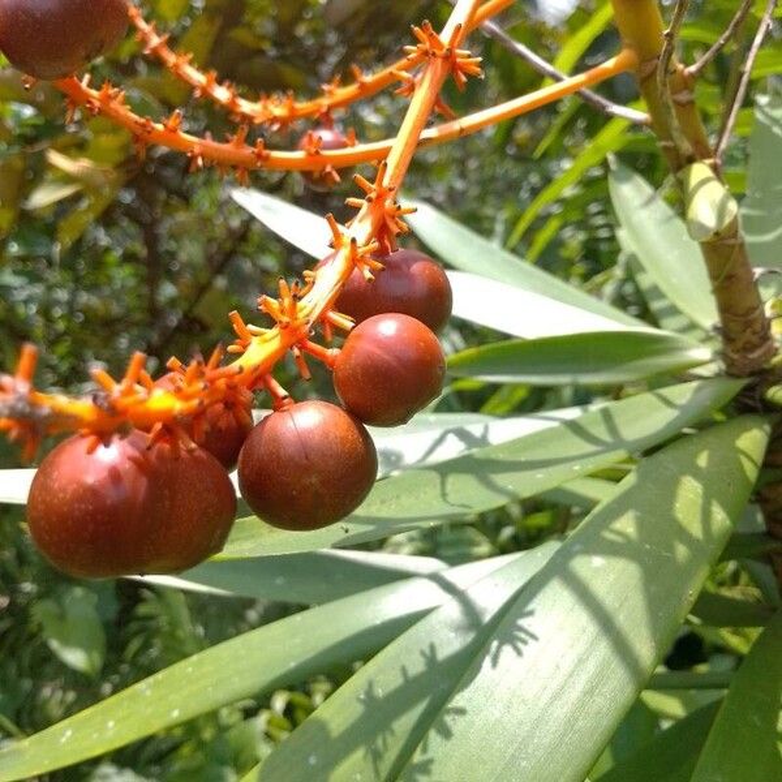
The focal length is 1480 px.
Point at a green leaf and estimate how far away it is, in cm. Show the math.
Pixel: (497, 473)
Opposite edges: (219, 555), (739, 387)
Size in the image = sqrt((739 - 219)^2 + (555 - 387)^2) = 546 px
Physical size: about 8.8 cm
Depth = focal length * physical size / size in the image = 1480 * 8.8 / 546 = 23.9 cm
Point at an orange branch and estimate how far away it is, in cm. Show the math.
Pixel: (321, 159)
Opposite edges: (78, 104), (634, 65)
Size in the image = sqrt((634 - 78)^2 + (104 - 65)^2) = 557 px
Physical size: about 7.8 cm
Depth = focal length * physical size / size in the image = 1480 * 7.8 / 557 = 20.7 cm
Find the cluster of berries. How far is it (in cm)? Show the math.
Pixel: (270, 454)
Opposite edges: (51, 559), (450, 309)
Size in the image = sqrt((450 - 51)^2 + (559 - 309)^2) = 471 px
Physical size: about 5.1 cm
Depth = focal length * physical size / size in the image = 1480 * 5.1 / 471 = 16.0 cm
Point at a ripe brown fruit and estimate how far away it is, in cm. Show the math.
Pixel: (129, 507)
Opposite edges: (28, 510), (233, 505)
Size in the image = sqrt((233 - 28)^2 + (510 - 505)^2) = 205 px
Physical size: about 2.1 cm
Depth = focal length * physical size / size in the image = 1480 * 2.1 / 205 = 15.2 cm
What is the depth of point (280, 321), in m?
0.16
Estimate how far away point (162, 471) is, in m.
0.15
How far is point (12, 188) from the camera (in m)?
0.32
